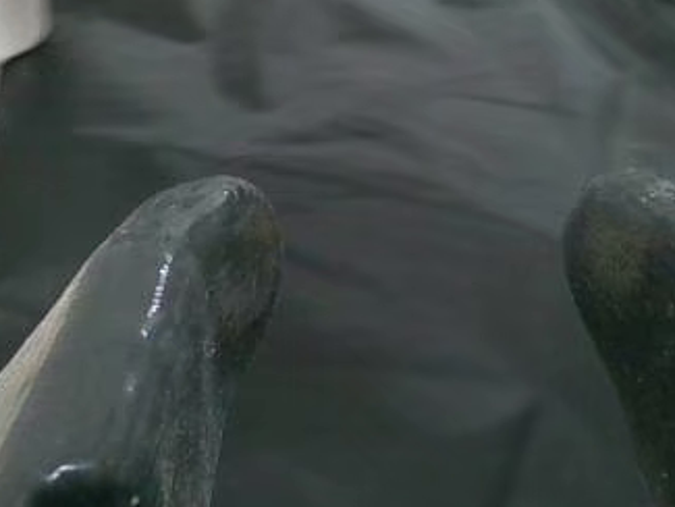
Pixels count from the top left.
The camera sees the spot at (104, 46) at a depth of 37.4 centimeters.
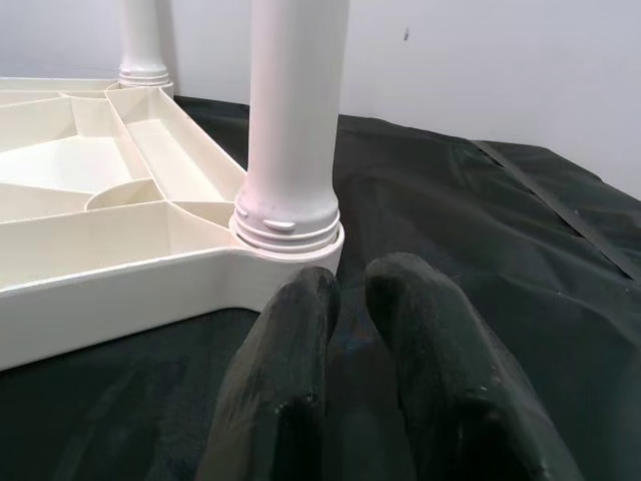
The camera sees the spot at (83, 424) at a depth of 13.3 centimeters.
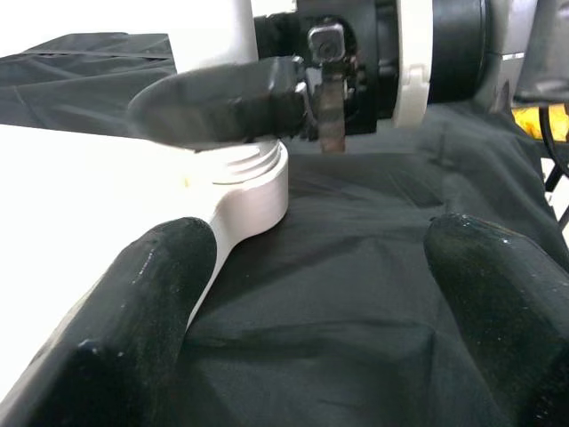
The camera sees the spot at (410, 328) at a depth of 17.8 centimeters.
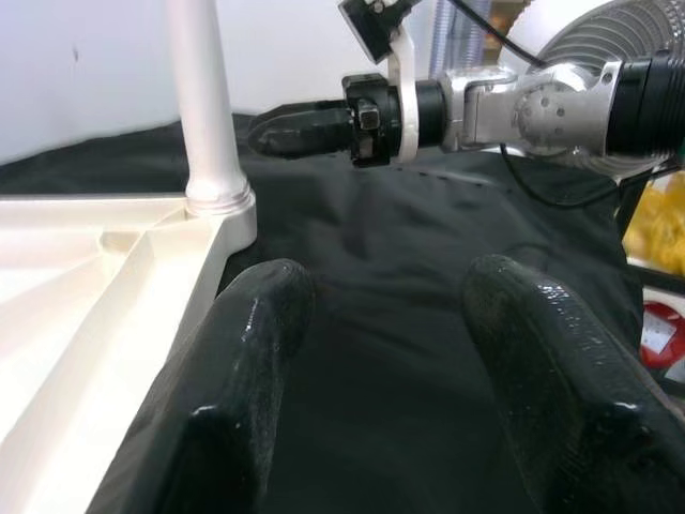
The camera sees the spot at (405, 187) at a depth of 48.7 centimeters.
